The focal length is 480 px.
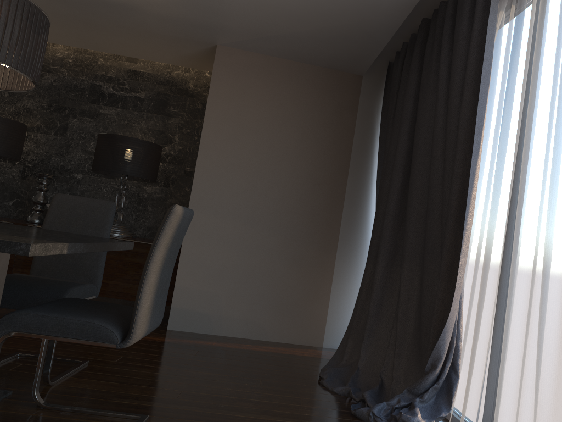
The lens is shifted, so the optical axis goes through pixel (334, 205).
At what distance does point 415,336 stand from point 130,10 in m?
3.27

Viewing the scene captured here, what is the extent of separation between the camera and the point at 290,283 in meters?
4.26

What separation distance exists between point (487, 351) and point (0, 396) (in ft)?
7.44

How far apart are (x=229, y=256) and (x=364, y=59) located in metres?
2.05

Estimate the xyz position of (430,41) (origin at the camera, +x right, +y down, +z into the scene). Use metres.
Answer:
(0.69, -1.17, 3.43)

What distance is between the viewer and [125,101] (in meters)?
5.10

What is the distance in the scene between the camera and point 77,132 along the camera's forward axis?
503cm

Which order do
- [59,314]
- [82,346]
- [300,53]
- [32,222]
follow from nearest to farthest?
[59,314]
[82,346]
[300,53]
[32,222]

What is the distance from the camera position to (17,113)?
498 cm

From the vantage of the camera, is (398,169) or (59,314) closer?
(59,314)

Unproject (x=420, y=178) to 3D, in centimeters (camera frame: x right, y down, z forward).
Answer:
(59, -18, 327)

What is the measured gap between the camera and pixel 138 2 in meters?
3.67

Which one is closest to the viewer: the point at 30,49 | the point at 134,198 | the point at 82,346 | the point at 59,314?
the point at 59,314

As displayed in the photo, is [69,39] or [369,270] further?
[69,39]

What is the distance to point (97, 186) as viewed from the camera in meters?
5.01

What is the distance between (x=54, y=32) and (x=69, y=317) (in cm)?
385

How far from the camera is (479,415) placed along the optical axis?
238 centimetres

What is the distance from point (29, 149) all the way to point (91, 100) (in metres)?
0.79

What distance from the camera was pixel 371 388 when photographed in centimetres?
303

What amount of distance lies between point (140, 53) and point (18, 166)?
1725 millimetres

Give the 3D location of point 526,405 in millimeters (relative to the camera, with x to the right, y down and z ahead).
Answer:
(823, 856, 2073)

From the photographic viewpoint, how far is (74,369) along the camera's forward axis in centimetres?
266

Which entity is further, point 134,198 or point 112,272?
point 134,198
